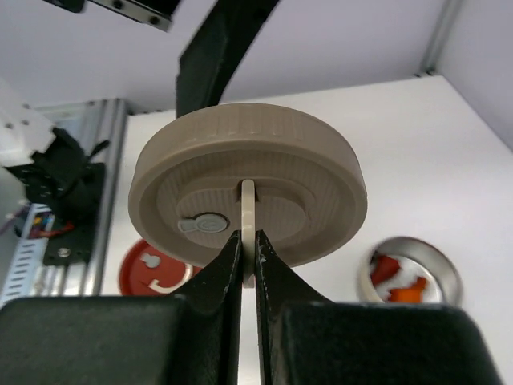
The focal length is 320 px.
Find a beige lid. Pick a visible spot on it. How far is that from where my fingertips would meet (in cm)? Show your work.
Where the fingertips would meet: at (248, 237), depth ≈ 14.9 cm
Beige lid: at (296, 188), depth ≈ 14.4 cm
Forward = object depth - fingertip depth = 14.4 - 14.9 = -0.5 cm
Right of the fingertips ≈ 2.2 cm
Down from the fingertips ≈ -2.3 cm
Distance = √(forward² + right² + down²) = √((-0.5)² + 2.2² + (-2.3)²) = 3.2 cm
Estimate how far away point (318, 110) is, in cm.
64.3
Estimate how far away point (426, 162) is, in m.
0.543
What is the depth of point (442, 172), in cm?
52.7
